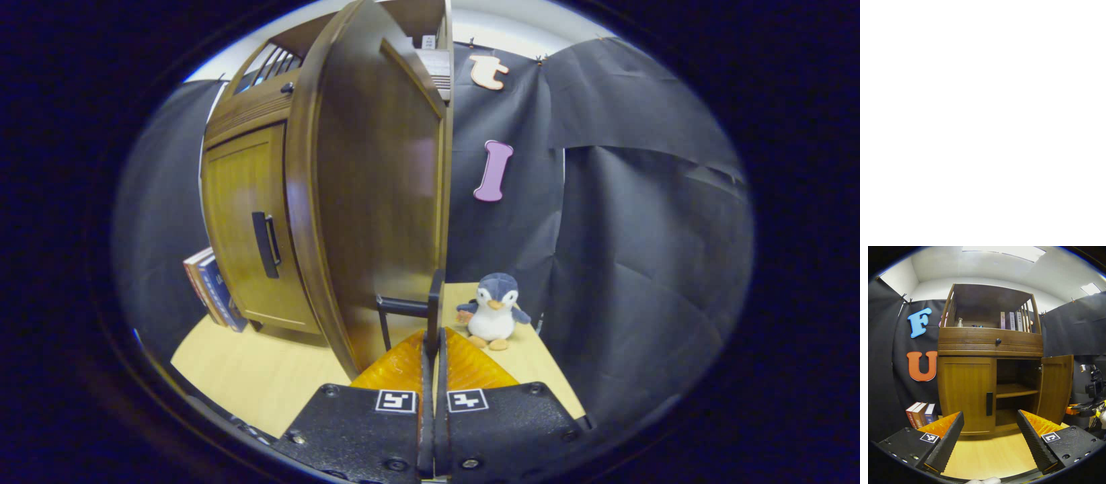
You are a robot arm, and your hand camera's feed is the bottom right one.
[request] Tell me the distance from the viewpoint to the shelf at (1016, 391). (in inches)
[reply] 22.7 inches.
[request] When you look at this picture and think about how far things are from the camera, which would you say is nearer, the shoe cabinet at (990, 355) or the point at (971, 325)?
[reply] The shoe cabinet at (990, 355).
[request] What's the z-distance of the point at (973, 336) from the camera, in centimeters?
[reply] 46.2 centimeters.
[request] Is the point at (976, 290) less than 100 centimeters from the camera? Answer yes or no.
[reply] Yes.
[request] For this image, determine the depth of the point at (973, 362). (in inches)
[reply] 18.2 inches.
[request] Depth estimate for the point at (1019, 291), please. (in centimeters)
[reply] 53.2 centimeters.
